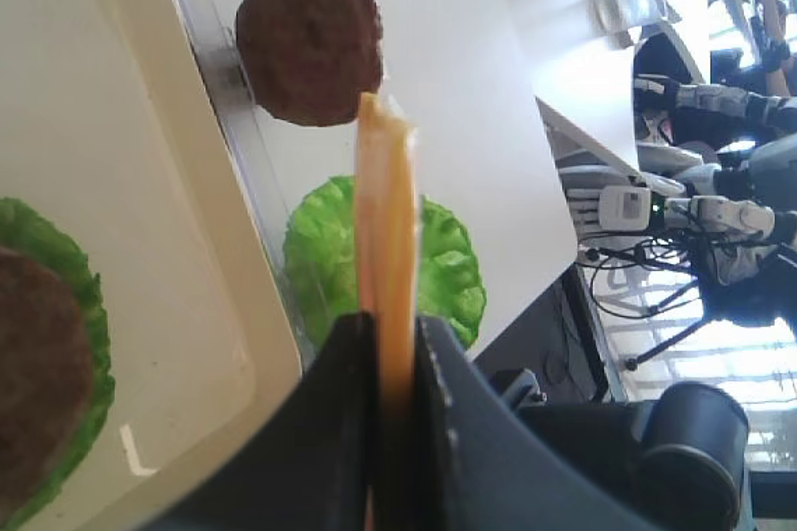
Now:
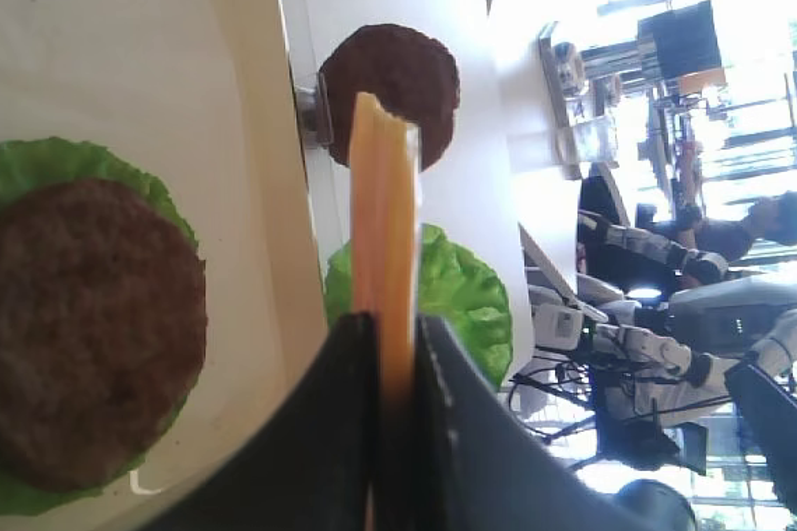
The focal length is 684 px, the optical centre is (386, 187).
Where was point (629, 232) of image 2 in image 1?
[701, 90]
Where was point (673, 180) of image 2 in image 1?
[753, 19]
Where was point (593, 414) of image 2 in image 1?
[696, 279]
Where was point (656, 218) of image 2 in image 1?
[742, 63]
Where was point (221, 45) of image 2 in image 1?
[104, 24]
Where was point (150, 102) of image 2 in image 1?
[21, 111]
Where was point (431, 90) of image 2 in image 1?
[349, 24]
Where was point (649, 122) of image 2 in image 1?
out of view
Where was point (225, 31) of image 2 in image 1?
[107, 7]
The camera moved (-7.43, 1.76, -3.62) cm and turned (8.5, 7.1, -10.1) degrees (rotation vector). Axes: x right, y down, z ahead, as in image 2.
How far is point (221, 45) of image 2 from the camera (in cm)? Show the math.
In image 1: (104, 24)
Lens distortion: small
With the camera's turn undone = (104, 24) rotated by (-8.5, -7.1, 10.1) degrees = (36, 66)
Shift in x = 36 - 221 = -185 px
Pixels from centre = 36 - 386 = -350 px
Depth = (focal length * move right - pixels from centre * move ahead) / shift = (684 * (-7.43) - (-350) * (-3.62)) / (-185) = (-5082.12 - 1267) / (-185) = -6349.12 / (-185) = 34.3 cm
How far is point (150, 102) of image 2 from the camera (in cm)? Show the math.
In image 1: (21, 111)
Lens distortion: small
With the camera's turn undone = (21, 111) rotated by (-8.5, -7.1, 10.1) degrees = (-78, 136)
Shift in x = -78 - 150 = -228 px
Pixels from centre = -78 - 386 = -464 px
Depth = (focal length * move right - pixels from centre * move ahead) / shift = (684 * (-7.43) - (-464) * (-3.62)) / (-228) = (-5082.12 - 1679.68) / (-228) = -6761.8 / (-228) = 29.7 cm
